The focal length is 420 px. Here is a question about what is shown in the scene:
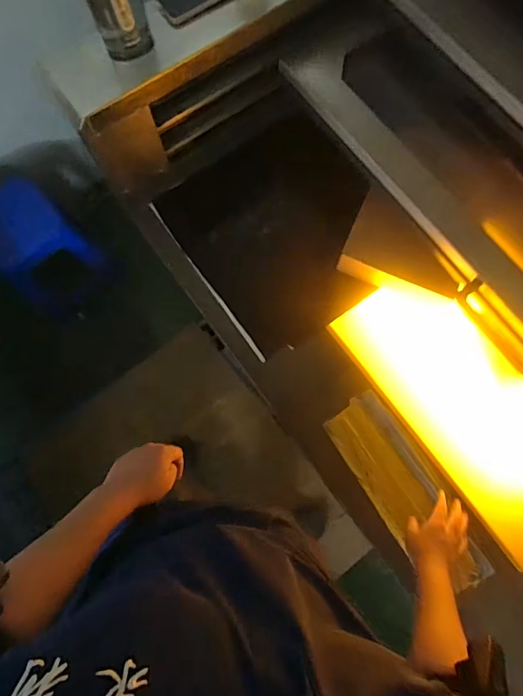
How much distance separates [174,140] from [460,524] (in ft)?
3.252

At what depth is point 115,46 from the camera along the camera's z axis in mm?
791

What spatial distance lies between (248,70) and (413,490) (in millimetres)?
953

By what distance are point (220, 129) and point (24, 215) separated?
1.011 metres

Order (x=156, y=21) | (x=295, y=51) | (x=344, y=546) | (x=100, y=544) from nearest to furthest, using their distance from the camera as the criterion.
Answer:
(x=100, y=544)
(x=156, y=21)
(x=295, y=51)
(x=344, y=546)

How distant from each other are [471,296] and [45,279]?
153.9 centimetres

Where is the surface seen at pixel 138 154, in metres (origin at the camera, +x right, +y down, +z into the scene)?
(-0.276, -0.435, 0.953)

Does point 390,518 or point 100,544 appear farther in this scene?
point 390,518

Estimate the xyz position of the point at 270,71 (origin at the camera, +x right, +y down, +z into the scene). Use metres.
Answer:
(0.019, -0.606, 0.929)

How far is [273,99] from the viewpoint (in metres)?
0.949

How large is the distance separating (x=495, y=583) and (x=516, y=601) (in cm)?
4.9

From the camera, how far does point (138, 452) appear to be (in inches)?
23.56

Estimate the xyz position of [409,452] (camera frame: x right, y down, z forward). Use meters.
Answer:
(0.307, 0.217, 0.876)

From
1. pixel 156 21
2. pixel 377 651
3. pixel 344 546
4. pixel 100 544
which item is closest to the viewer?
pixel 377 651

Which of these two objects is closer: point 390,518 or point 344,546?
point 390,518

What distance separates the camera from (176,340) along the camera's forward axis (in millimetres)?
1808

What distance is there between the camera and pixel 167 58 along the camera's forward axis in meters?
0.832

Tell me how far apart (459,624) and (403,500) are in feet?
0.901

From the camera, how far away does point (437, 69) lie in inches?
33.34

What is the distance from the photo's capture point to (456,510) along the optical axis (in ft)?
2.629

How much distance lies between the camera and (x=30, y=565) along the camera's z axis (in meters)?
0.452

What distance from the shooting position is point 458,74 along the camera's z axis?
2.765ft

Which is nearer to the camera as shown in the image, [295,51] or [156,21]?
[156,21]
